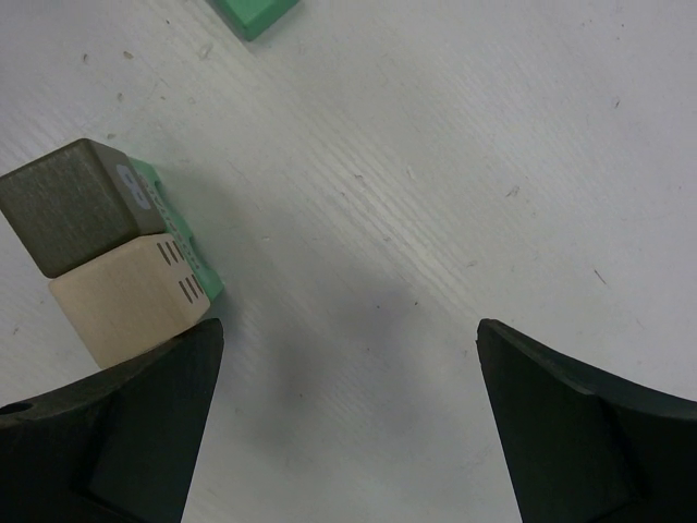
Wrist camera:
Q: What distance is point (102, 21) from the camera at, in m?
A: Looking through the camera, point (102, 21) is about 0.162 meters away.
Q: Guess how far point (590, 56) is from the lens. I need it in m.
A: The z-distance from the camera to point (590, 56) is 0.192 meters.
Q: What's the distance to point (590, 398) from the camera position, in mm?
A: From the viewpoint of this photo, point (590, 398) is 80 millimeters away.
